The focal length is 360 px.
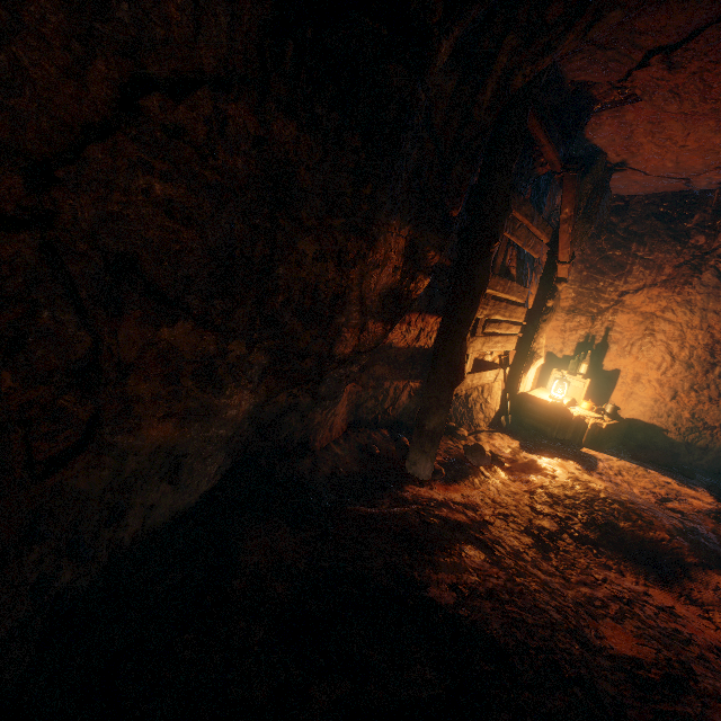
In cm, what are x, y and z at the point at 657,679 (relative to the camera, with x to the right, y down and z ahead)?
(182, 196, 221)

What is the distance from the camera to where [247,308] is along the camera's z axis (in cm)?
279

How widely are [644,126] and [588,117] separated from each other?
0.79 m

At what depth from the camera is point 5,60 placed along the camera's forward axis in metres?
1.38

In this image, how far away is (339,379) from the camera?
3.93 m

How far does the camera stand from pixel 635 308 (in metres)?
6.88

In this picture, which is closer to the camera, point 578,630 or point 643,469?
point 578,630

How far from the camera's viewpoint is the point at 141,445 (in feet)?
7.71

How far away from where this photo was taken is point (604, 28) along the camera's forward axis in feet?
9.48

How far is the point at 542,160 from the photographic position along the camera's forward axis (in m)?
4.73

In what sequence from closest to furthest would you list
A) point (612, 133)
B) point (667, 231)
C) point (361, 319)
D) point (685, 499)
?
point (361, 319)
point (685, 499)
point (612, 133)
point (667, 231)

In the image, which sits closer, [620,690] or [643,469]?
[620,690]

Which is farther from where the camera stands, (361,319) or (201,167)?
(361,319)

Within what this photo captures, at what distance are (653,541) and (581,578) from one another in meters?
1.23

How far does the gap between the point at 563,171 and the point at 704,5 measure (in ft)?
6.04

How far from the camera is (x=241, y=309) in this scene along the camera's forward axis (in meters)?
2.76

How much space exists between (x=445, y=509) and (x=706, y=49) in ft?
15.5

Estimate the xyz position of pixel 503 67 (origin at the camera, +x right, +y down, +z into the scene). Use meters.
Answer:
(1.20, -2.47, 3.03)

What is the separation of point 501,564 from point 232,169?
3.43m

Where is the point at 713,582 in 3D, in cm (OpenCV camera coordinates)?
(320, 201, 326)

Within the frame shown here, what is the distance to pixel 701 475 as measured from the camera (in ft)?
19.6

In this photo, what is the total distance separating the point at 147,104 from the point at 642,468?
22.6ft

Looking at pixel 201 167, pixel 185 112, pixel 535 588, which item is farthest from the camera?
pixel 535 588
